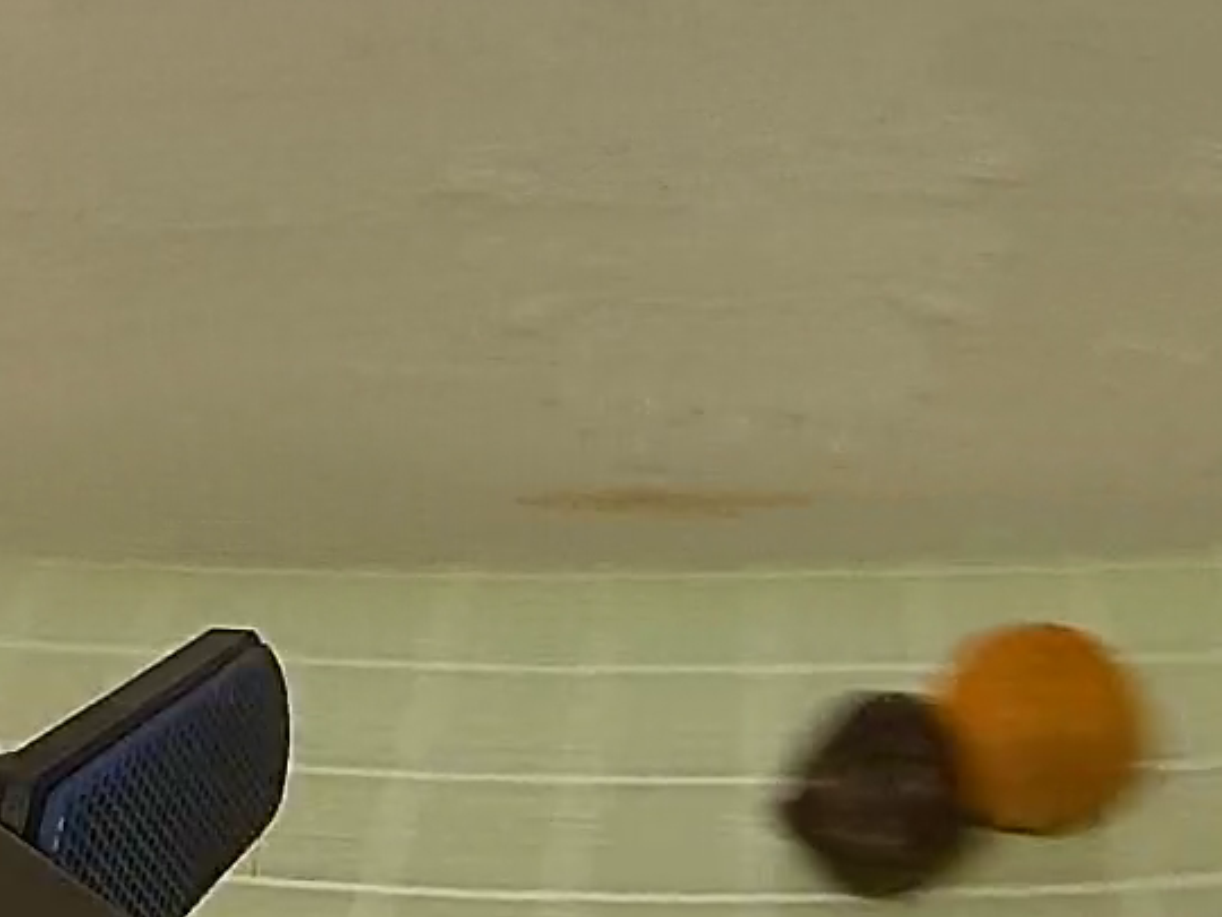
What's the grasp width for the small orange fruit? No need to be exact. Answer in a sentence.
My estimate is 38 millimeters.
